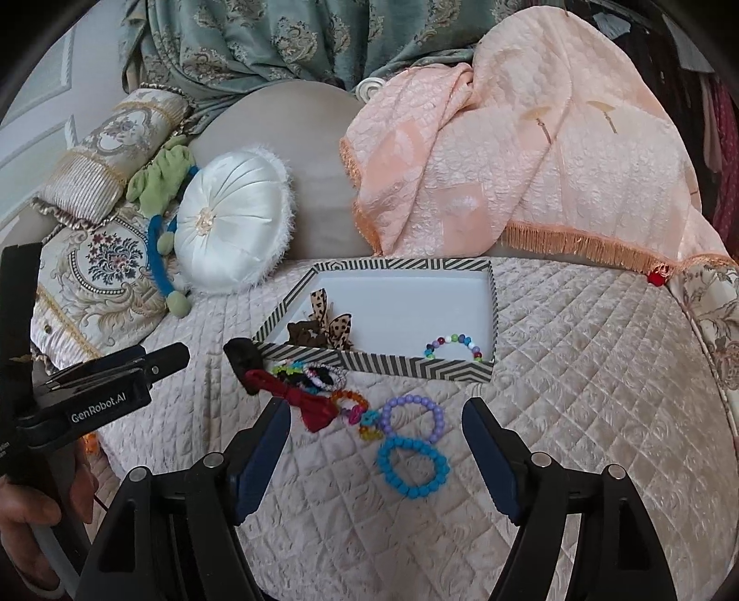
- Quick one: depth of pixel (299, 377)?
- 32.0 centimeters, roughly.
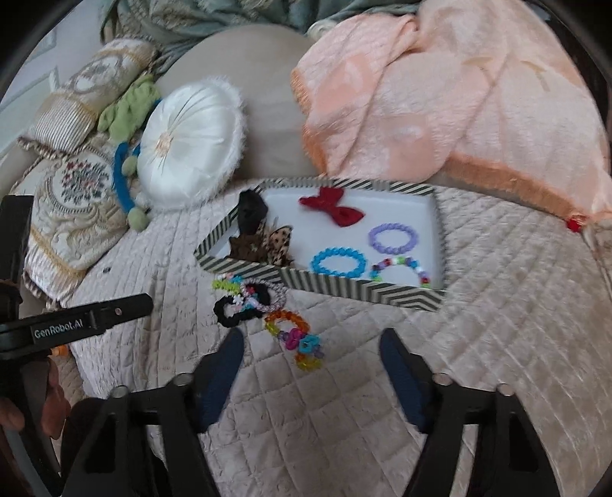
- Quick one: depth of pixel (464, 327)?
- 20.2 centimeters, roughly.
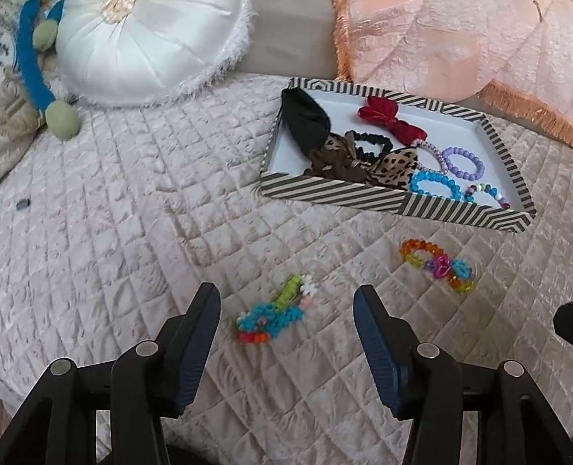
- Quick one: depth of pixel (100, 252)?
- 26.8 centimeters, roughly.
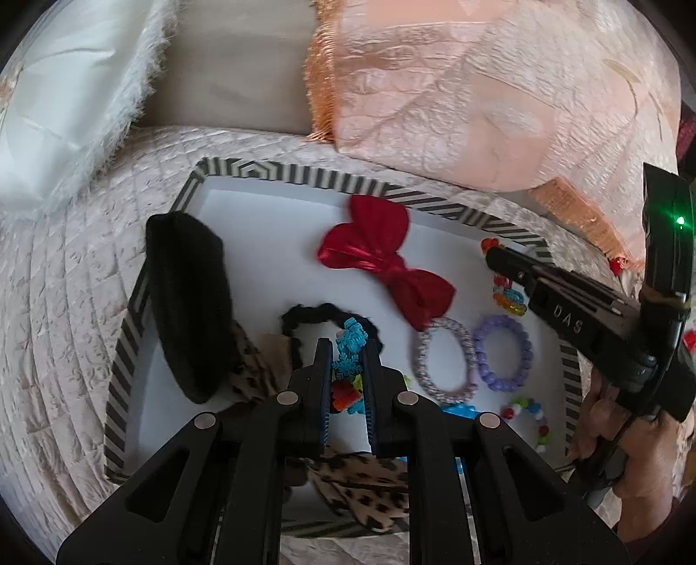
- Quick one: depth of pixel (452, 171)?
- 26.4 centimeters, roughly.
